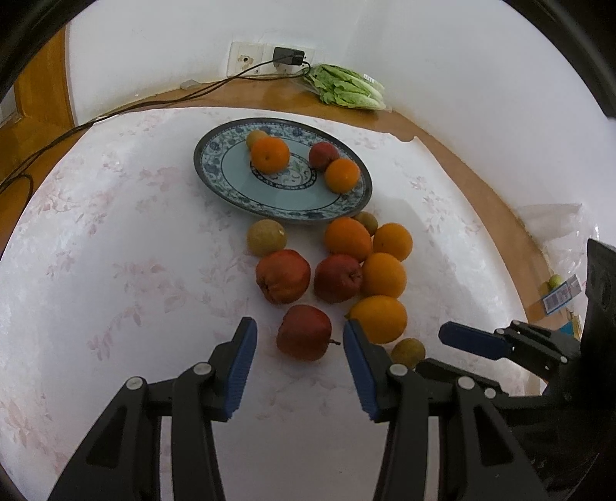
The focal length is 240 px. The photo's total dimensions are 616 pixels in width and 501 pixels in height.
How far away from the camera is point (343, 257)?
14.9 cm

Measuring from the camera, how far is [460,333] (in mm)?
135

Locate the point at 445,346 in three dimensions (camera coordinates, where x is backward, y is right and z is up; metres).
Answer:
(-0.167, 0.126, -0.070)

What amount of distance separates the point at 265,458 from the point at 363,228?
0.163 m

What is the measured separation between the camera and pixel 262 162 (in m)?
0.191

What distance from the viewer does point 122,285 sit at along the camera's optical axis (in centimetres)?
12.6

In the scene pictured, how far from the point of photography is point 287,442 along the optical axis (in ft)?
0.347

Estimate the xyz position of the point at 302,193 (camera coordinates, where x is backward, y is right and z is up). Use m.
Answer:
(-0.208, 0.004, 0.064)

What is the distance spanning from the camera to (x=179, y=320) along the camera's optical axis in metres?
0.128

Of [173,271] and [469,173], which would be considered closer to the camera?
[173,271]

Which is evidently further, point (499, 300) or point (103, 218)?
point (499, 300)

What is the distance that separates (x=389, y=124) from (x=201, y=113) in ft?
1.329

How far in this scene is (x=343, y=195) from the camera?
21.9cm

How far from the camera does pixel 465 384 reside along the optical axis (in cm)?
6.2

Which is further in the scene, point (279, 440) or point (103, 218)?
point (103, 218)

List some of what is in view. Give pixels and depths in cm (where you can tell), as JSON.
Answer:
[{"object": "bagged green lettuce", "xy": [347, 87], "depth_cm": 40.0}, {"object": "red apple", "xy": [304, 332], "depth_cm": 11.8}, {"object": "round wooden counter", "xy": [459, 169], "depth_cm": 45.4}, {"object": "blue-patterned ceramic plate", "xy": [231, 193]}]

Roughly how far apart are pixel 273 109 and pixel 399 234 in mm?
302

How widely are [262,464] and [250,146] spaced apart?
0.262 metres
